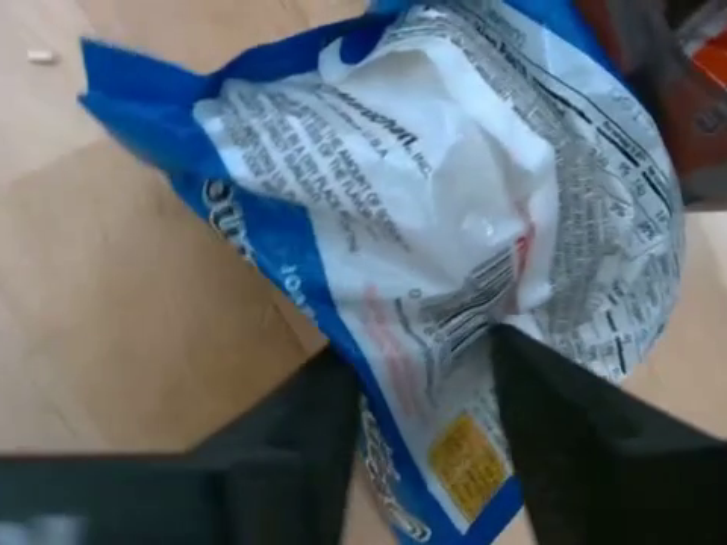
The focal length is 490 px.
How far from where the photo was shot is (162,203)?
0.116 metres

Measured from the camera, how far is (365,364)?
8.5 cm

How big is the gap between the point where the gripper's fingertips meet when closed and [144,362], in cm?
6.3

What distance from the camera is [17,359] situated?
0.346 feet

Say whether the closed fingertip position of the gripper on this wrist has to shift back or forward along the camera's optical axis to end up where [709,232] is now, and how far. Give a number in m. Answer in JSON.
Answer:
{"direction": "forward", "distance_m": 0.064}

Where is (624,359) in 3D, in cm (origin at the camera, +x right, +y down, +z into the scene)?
(5.4, 1.8, 10.0)

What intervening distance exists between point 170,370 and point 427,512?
65 mm

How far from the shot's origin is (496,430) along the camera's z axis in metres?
0.101

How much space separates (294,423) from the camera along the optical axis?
6.6cm

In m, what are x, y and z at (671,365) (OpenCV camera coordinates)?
(0.105, 0.032, 0.163)

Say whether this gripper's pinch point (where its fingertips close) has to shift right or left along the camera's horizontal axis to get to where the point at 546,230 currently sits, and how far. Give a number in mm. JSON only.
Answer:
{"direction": "right", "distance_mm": 20}

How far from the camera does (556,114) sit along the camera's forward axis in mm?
93

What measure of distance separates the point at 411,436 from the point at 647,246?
0.061 metres

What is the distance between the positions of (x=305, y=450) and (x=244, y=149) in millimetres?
46

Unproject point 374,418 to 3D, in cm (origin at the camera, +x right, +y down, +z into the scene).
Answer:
(0.2, 2.7, 9.1)

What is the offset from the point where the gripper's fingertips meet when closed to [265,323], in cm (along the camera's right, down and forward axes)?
(-3.7, -0.6, 1.3)

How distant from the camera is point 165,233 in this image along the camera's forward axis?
11.6 cm

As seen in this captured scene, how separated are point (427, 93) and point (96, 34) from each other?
0.081 meters

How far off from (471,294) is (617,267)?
33 millimetres

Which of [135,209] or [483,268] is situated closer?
[483,268]

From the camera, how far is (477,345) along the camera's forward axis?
0.095 m

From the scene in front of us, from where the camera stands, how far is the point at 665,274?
10.1cm

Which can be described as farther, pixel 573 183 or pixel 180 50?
pixel 180 50

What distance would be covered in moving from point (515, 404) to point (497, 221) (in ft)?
0.111

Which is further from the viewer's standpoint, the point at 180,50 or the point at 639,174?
the point at 180,50
